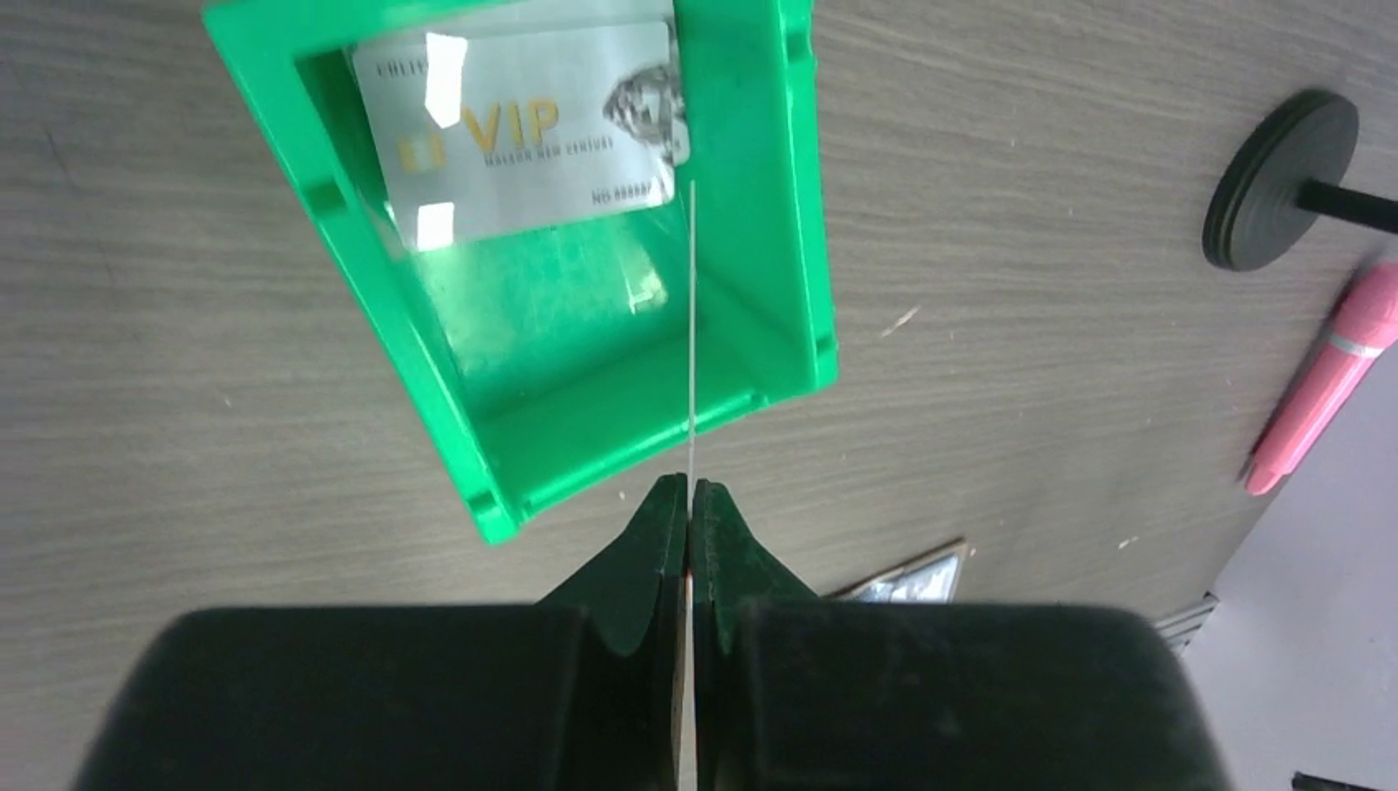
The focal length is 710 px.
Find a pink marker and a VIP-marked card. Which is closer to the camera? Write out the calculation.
Pink marker: at (1365, 322), depth ≈ 56.9 cm
VIP-marked card: at (526, 122), depth ≈ 20.0 cm
Compare the depths: 20.0 < 56.9
Closer to the camera: VIP-marked card
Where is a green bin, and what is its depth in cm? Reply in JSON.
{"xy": [541, 366], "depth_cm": 27.1}
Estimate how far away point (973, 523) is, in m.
0.49
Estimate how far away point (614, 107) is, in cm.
20.9
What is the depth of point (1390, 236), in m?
0.57
